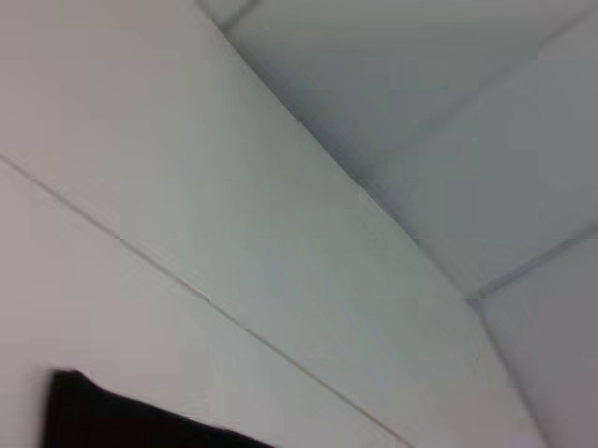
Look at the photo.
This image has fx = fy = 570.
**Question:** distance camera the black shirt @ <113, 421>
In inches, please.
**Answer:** around 9.5 inches

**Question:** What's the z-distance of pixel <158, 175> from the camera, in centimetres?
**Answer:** around 42.5 centimetres

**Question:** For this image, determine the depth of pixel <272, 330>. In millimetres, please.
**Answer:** around 430 millimetres

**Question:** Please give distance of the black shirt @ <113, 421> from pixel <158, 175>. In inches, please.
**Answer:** around 8.7 inches

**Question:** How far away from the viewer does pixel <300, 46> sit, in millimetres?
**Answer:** around 860 millimetres

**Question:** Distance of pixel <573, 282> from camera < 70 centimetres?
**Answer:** nope

